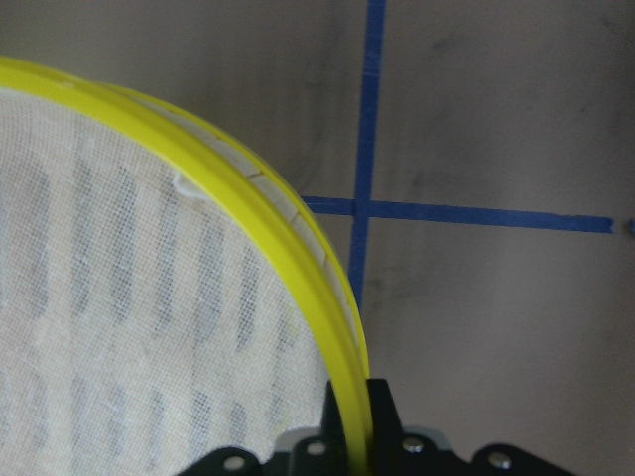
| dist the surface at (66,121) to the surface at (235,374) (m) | 0.094 |
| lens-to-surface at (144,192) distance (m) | 0.140 |
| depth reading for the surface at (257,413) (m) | 0.157 |
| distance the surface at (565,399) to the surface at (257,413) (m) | 0.239 |
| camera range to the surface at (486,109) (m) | 0.265 |
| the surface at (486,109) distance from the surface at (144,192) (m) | 0.204 |
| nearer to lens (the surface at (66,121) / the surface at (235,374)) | surface at (66,121) |
